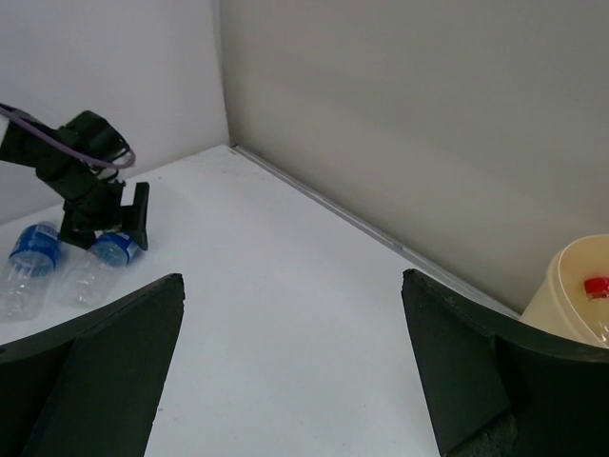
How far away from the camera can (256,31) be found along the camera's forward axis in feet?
2.772

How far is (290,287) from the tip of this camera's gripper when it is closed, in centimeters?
51.6

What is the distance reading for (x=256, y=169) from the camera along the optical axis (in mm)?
936

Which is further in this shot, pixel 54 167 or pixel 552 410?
pixel 54 167

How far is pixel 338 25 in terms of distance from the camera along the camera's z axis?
688 millimetres

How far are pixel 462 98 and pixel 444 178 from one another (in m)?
0.141

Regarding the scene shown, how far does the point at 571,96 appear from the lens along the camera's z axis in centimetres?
48.9

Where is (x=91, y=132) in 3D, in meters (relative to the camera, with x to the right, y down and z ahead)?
(-0.297, -0.136, 0.515)

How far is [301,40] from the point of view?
0.765 metres

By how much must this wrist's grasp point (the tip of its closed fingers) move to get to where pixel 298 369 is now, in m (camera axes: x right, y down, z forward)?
(-0.007, 0.181, 0.393)

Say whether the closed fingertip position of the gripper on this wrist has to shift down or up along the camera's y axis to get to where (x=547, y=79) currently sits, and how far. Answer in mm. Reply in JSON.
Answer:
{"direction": "up", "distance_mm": 223}

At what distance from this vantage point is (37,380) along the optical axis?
2.68 inches

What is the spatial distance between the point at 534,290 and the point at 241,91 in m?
0.803

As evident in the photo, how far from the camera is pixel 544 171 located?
55.0cm

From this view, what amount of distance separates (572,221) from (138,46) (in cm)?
86.3

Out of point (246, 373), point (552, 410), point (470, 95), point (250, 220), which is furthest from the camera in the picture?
point (250, 220)

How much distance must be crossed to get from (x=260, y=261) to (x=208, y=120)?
480 mm

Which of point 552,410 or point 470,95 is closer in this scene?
point 552,410

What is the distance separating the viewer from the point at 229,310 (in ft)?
2.010

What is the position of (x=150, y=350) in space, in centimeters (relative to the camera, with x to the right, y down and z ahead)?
(-4.9, 3.7, 11.7)

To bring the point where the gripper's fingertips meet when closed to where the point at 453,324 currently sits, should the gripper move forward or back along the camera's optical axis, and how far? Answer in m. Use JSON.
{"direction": "back", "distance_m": 0.052}

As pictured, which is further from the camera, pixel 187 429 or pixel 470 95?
pixel 470 95

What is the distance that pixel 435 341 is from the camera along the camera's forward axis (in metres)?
0.111

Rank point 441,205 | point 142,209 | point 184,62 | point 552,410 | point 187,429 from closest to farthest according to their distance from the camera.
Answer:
point 552,410 → point 187,429 → point 142,209 → point 441,205 → point 184,62

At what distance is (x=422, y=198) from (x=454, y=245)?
108 millimetres

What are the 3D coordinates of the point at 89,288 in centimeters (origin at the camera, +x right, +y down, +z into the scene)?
(-36.3, 9.5, 62.6)

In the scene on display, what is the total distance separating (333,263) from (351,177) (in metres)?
0.219
